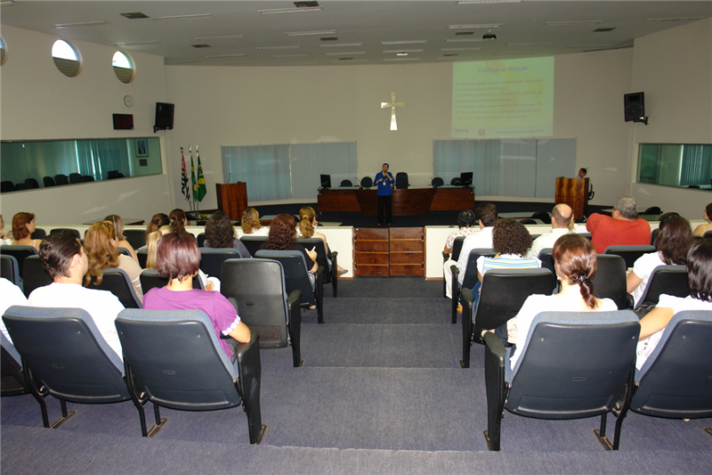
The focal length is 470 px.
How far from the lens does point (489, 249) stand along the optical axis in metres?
3.75

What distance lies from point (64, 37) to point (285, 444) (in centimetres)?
979

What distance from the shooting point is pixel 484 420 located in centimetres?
261

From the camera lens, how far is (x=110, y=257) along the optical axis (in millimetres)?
3346

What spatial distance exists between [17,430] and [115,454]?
1.93 feet

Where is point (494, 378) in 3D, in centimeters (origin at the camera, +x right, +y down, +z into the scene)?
(65, 66, 224)

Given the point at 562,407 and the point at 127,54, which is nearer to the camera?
the point at 562,407

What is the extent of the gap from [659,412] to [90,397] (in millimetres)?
2716

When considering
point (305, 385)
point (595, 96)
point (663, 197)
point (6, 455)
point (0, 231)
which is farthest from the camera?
point (595, 96)

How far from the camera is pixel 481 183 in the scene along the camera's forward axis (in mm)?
14453

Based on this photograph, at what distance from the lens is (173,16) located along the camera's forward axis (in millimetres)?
7609

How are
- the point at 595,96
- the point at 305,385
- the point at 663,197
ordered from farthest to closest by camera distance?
the point at 595,96, the point at 663,197, the point at 305,385

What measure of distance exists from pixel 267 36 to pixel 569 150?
8.98 metres

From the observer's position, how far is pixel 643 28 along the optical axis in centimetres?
962

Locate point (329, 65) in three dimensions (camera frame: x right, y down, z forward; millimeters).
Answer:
(-768, -5024, 13859)

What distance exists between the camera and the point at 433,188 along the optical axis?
1297 centimetres

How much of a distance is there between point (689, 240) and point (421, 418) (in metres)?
2.16

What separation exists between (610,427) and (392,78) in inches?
505

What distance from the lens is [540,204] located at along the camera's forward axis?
13.8 metres

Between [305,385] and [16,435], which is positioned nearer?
[16,435]

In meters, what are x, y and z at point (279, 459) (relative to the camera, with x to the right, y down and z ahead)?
(-0.33, 0.94, 2.01)

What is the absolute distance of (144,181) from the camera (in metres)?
11.6
